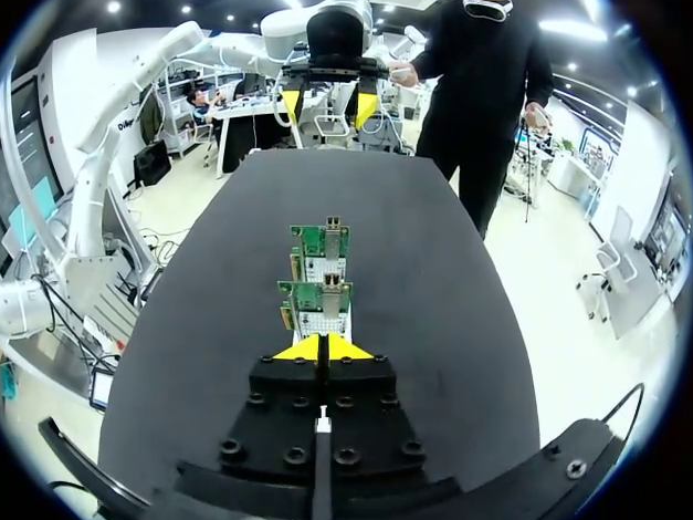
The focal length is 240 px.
Please compare pixel column 199, row 177 and the boards located at column 321, row 304 and say which is nearer to the camera.
boards located at column 321, row 304
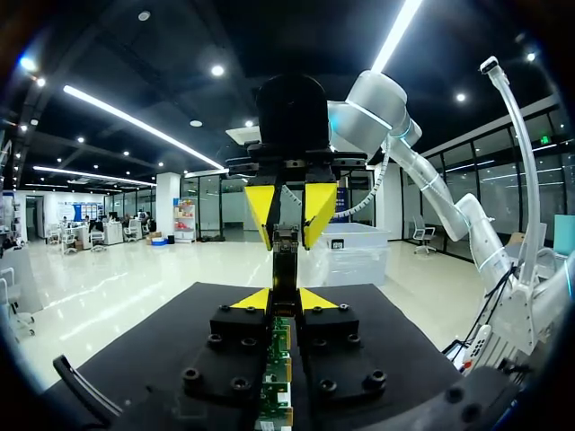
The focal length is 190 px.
Please compare the small silver optical module located at column 285, row 260 and pixel column 132, row 273 and say which is nearer to the camera.
small silver optical module located at column 285, row 260
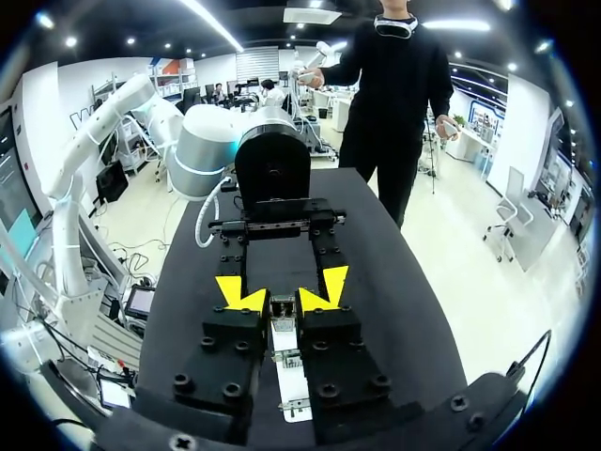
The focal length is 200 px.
Please compare pixel column 454, row 173 and the stand located at column 299, row 381 and say which is nearer to the camera.
stand located at column 299, row 381
